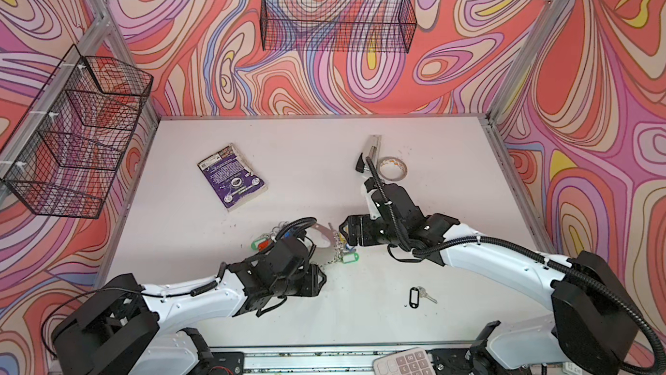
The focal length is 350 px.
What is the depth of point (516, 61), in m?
1.120
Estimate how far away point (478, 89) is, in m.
1.217
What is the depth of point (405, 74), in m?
1.164
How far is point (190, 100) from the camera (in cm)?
122.2
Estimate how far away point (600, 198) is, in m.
0.816
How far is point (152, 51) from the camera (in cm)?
107.0
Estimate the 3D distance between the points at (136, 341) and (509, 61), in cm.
121.1
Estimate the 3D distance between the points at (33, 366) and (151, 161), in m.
0.583
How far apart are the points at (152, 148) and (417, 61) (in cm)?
90.8
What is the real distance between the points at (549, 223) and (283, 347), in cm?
80.4
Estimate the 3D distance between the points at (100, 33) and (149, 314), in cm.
75.4
